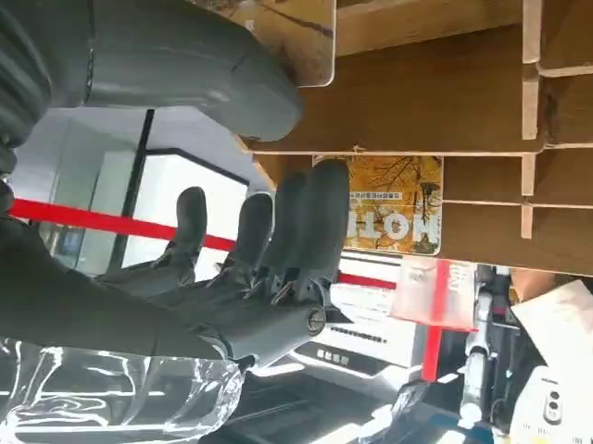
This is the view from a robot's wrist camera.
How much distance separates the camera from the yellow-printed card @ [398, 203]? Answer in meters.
That's 0.157 m.
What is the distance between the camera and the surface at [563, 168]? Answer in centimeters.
The camera is 13.2 cm from the surface at [563, 168].
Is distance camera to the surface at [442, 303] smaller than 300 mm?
Nope.
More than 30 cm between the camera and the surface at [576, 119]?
Nope.
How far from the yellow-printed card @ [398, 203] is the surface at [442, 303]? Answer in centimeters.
It comes to 27.9 cm.
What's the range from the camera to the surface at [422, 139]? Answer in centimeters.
13.1 cm from the camera.
